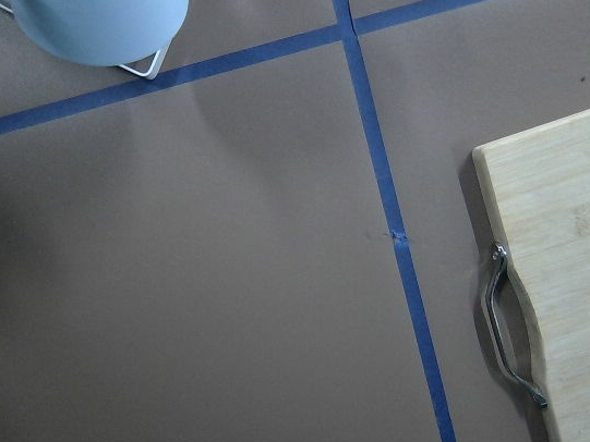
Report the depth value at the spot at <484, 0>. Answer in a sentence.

Seen from the camera, the spot at <484, 0> lies at a depth of 30.9 cm.

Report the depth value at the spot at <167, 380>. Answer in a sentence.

Seen from the camera, the spot at <167, 380> lies at a depth of 31.7 cm.

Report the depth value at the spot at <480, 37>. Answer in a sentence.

Seen from the camera, the spot at <480, 37> lies at a depth of 31.1 cm.

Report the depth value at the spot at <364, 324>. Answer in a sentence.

Seen from the camera, the spot at <364, 324> lies at a depth of 32.2 cm.

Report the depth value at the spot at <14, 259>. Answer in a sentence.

Seen from the camera, the spot at <14, 259> lies at a depth of 30.6 cm.

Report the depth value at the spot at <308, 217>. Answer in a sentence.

Seen from the camera, the spot at <308, 217> lies at a depth of 31.4 cm.

